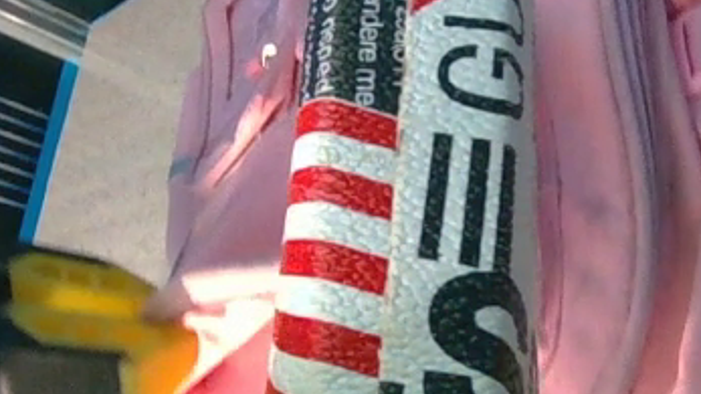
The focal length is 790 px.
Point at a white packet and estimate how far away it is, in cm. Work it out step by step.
Location: (415, 152)
Endpoints: (291, 178), (534, 178)
Apparent size = 534 - 291 = 243 px
Physical size ≈ 2.5 cm
Depth = focal length * physical size / apparent size = 790 * 2.5 / 243 = 8.1 cm
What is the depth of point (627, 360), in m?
0.216
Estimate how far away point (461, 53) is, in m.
0.082
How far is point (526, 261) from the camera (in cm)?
7.9
